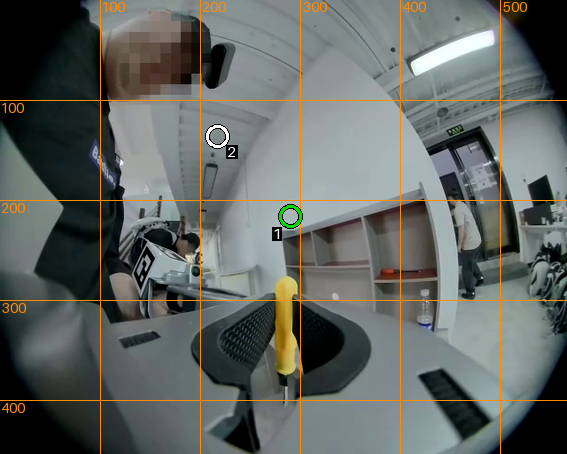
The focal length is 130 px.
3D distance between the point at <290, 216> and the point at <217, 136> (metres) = 1.57
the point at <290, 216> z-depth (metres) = 1.09
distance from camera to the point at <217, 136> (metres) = 1.50
